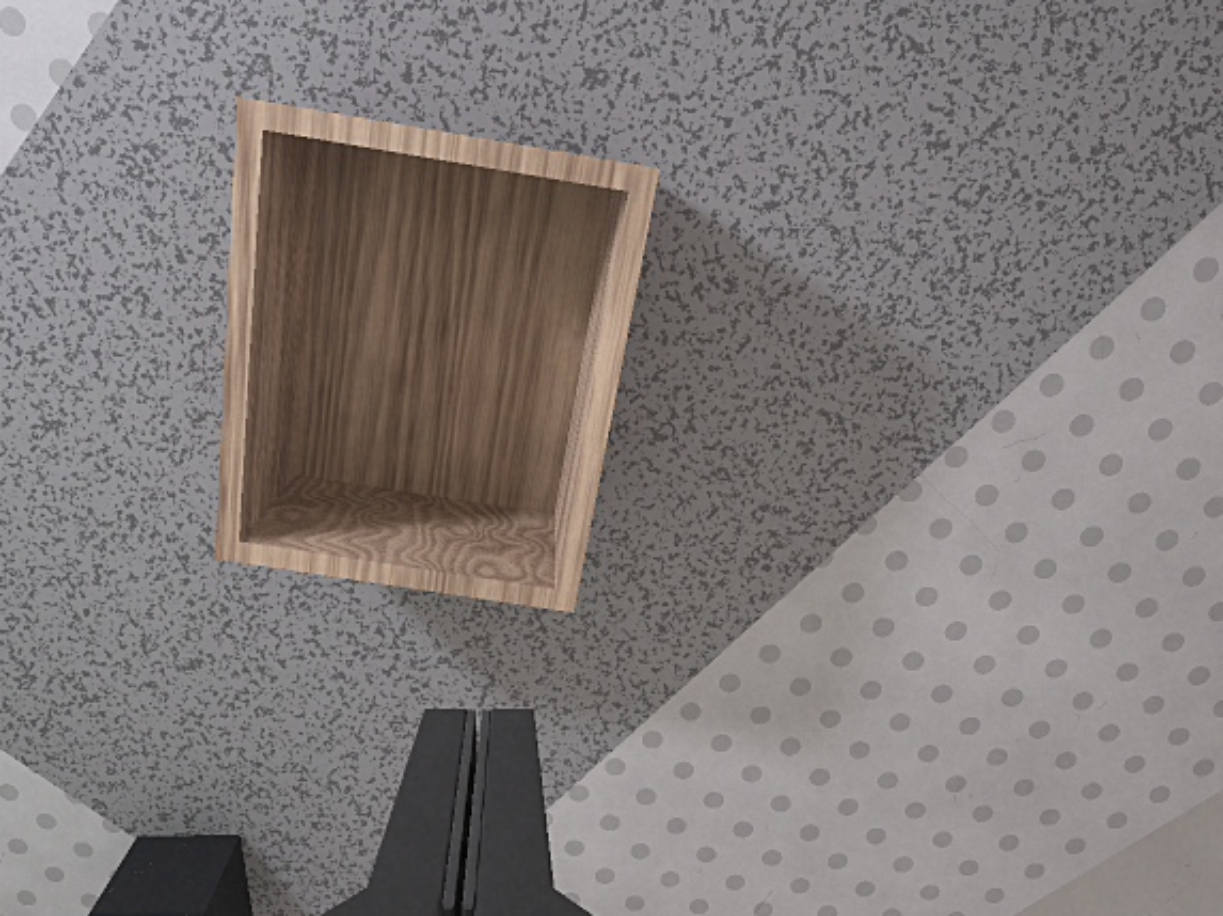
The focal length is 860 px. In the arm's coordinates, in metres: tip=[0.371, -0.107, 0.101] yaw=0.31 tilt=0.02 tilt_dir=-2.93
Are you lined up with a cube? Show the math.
Cube: at (171, 895)
Spot straight below the gripper: (523, 409)
Gap right in the image: about -0.130 m
Gap up in the image: about -0.180 m
Image right, in the arm's axes = (cos(yaw), sin(yaw)) = (cos(0.31), sin(0.31)) = (0.952, 0.305)
Image up, in the arm's axes = (-sin(yaw), cos(yaw)) = (-0.305, 0.952)
Move = gap right * image right + gap up * image up = -0.130 * (0.952, 0.305) + (-0.180) * (-0.305, 0.952) = (-0.069, -0.211) m
Target = tip + move = (0.371, -0.107) + (-0.069, -0.211) = (0.302, -0.318) m
Length of the move = sqrt((-0.069)^2 + (-0.211)^2) = 0.222 m
Lined up (within 0.02 m)? 0.222 >= 0.02, so no
